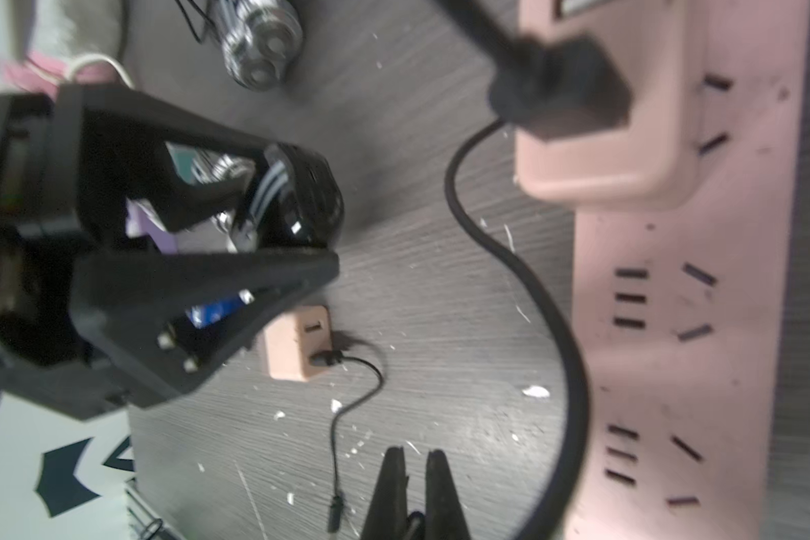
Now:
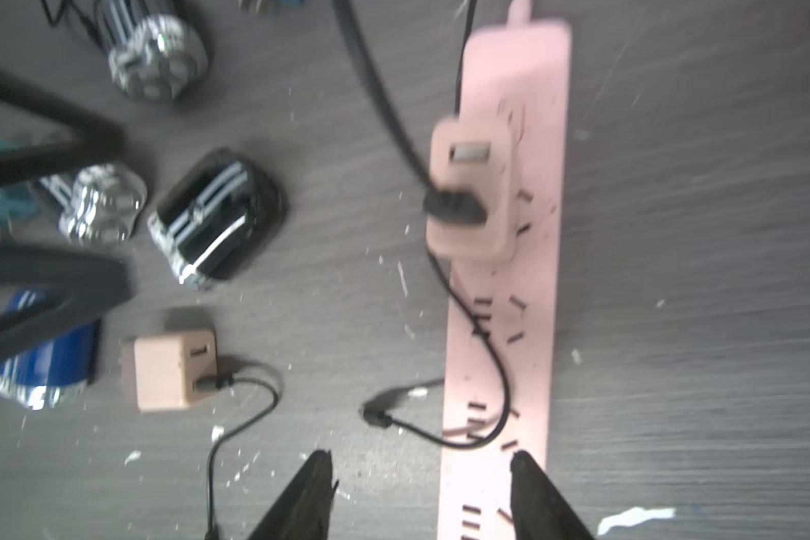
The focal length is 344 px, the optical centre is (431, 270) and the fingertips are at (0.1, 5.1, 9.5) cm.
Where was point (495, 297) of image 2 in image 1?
[653, 267]
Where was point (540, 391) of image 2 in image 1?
[746, 425]
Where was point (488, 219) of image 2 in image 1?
[636, 107]
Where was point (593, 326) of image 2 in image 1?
out of view
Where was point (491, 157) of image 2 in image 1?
out of view
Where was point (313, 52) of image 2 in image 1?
out of view
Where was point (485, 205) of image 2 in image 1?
[625, 76]
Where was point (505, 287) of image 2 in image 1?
[674, 250]
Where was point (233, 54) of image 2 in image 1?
[323, 14]
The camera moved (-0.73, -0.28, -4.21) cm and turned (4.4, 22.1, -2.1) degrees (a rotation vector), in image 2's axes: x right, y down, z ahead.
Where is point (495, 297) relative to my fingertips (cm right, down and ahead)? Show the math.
Same point in image 1: (653, 267)
Lens distortion: small
Without the rotation = (653, 267) rotated by (-4.4, -22.1, 2.1) degrees = (496, 297)
Shift in x = 496 − 495 = 1 px, too small to triangulate
Depth ≈ 14.7 cm
Right of the camera = (x − centre x) × depth ÷ focal length = (495 − 431) × 14.7 ÷ 344 = 2.7 cm
Down from the camera = (y − centre y) × depth ÷ focal length = (297 − 270) × 14.7 ÷ 344 = 1.2 cm
From the fingertips = (right, down, depth) − fingertips = (2.7, 1.2, 14.7) − (0.1, 5.1, 9.5) = (2.6, -3.9, 5.2) cm
Between the fingers? no
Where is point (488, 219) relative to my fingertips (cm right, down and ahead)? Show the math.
Same point in image 1: (636, 107)
Lens distortion: small
Without the rotation = (636, 107) rotated by (-4.4, -22.1, 2.1) degrees = (485, 161)
Shift in y = 161 − 219 = -58 px
Pixels from centre = 161 − 270 = -109 px
Depth = (focal length × move down − pixels from centre × move ahead) ÷ shift = (344 × (-0.28) − (-109) × (-4.21)) ÷ (-58) = (-96.32 − 458.89) ÷ (-58) = -555.21 ÷ (-58) = 9.6 cm
Right of the camera = (x − centre x) × depth ÷ focal length = (488 − 431) × 9.6 ÷ 344 = 1.6 cm
Down from the camera = (y − centre y) × depth ÷ focal length = (219 − 270) × 9.6 ÷ 344 = -1.4 cm
From the fingertips = (right, down, depth) − fingertips = (1.6, -1.4, 9.6) − (0.1, 5.1, 9.5) = (1.5, -6.5, 0.1) cm
Between the fingers? no
